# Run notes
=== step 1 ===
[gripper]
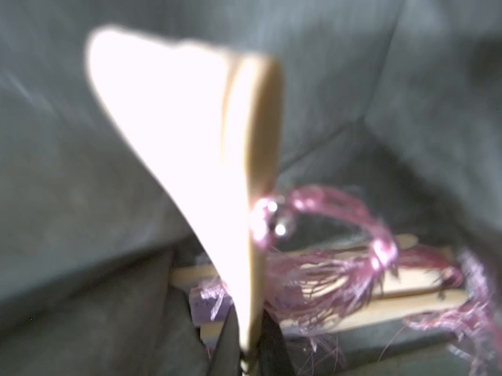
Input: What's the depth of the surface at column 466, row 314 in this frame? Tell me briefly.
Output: Its depth is about 0.180 m.
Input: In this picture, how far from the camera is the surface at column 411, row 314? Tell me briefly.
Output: Around 0.190 m.
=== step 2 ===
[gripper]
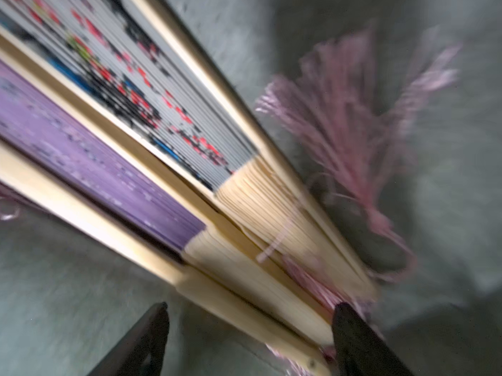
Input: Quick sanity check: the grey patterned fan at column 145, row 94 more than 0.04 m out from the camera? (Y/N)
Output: Y
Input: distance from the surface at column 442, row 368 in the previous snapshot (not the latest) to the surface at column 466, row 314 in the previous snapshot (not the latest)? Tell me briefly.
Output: My estimate is 0.041 m.
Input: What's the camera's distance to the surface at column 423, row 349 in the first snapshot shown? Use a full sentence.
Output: The surface at column 423, row 349 in the first snapshot shown sits about 0.185 m away.
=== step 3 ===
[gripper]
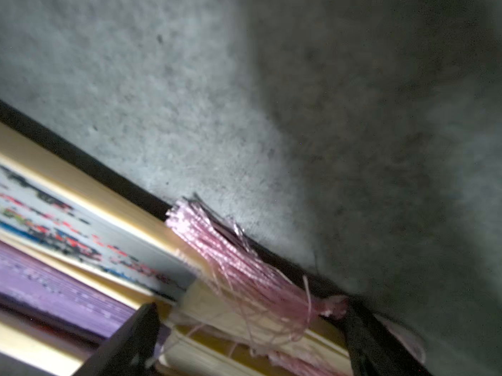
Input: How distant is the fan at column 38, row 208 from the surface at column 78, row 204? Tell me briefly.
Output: 0.019 m
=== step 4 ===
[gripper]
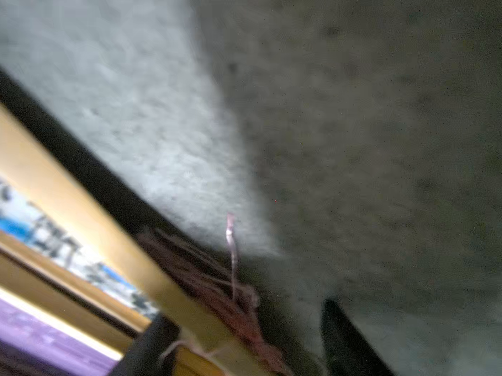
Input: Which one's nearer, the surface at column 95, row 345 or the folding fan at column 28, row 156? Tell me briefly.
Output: That would be the folding fan at column 28, row 156.
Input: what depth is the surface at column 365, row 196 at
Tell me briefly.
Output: I'd say 0.064 m.
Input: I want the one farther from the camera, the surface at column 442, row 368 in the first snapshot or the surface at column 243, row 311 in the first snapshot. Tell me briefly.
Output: the surface at column 442, row 368 in the first snapshot
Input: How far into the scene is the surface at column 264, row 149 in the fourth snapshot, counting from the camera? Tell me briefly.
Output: 0.061 m or so.
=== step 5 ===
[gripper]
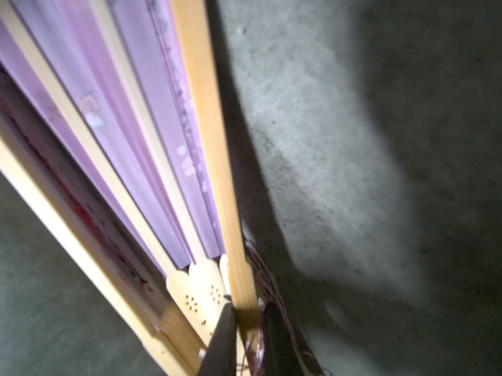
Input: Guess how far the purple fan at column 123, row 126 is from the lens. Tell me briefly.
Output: That's 0.090 m.
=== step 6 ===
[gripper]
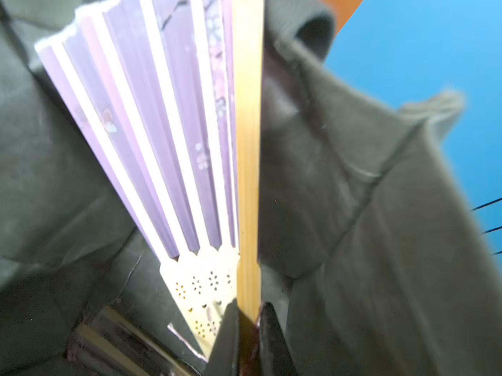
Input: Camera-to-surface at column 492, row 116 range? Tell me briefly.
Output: 0.303 m.
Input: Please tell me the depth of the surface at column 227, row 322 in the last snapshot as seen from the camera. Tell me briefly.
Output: Depth: 0.082 m.
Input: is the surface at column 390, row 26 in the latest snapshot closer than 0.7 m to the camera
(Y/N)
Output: Y
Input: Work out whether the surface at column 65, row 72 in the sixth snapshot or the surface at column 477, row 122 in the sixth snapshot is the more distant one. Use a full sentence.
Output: The surface at column 477, row 122 in the sixth snapshot is the farther one.
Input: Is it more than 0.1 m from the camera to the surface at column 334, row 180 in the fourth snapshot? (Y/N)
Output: N
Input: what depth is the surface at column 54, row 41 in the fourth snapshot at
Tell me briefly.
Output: Depth: 0.050 m.
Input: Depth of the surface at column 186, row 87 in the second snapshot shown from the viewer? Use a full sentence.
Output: The camera is 0.085 m from the surface at column 186, row 87 in the second snapshot shown.
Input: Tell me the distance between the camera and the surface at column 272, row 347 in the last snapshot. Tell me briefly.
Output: Roughly 0.071 m from the viewpoint.
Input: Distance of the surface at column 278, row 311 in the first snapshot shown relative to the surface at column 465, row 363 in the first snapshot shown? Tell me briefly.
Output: Looks like 0.160 m.
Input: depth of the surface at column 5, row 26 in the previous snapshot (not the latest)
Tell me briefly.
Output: Approximately 0.073 m.
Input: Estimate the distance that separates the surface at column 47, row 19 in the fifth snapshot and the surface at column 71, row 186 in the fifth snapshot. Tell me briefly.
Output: About 0.055 m, straight-line.
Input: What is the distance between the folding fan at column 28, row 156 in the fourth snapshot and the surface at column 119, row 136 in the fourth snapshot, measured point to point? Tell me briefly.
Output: Straight line: 0.019 m.
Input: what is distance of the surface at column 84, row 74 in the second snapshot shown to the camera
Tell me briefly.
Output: Close to 0.082 m.
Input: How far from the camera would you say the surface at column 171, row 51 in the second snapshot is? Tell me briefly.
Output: I'd say 0.079 m.
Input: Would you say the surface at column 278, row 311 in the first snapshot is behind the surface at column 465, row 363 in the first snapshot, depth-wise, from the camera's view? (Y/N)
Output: N
